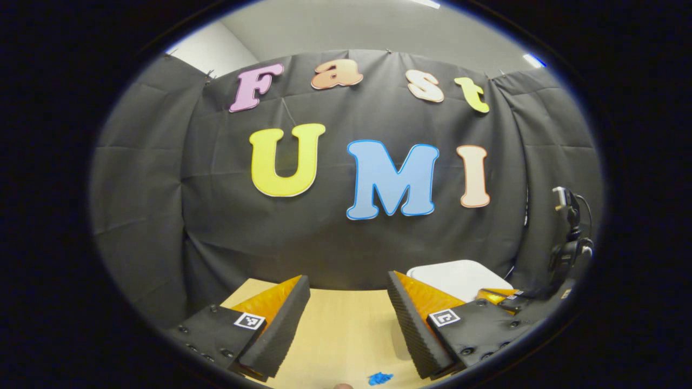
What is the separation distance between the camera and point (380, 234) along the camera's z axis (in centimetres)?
62.0

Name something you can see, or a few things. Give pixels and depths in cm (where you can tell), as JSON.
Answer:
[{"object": "bin lid", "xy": [459, 275]}, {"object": "table", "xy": [346, 324], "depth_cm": 44.0}]

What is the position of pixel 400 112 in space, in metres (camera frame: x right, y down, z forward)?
(0.236, -0.413, 0.618)

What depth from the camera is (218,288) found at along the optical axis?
66.2cm

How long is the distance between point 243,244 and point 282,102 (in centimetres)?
74.6

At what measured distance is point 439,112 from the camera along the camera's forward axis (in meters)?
0.607

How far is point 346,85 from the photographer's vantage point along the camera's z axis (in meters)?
0.639

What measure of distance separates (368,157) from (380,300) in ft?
2.115

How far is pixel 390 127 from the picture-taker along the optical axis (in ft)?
2.025

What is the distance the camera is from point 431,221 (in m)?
0.611

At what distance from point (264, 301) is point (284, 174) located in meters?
0.592

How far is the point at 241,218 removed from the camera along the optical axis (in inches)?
24.74

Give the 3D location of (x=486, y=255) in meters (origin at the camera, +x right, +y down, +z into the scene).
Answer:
(0.696, 0.316, 0.595)

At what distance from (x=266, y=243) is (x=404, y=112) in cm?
84.6

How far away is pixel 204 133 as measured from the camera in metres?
0.619
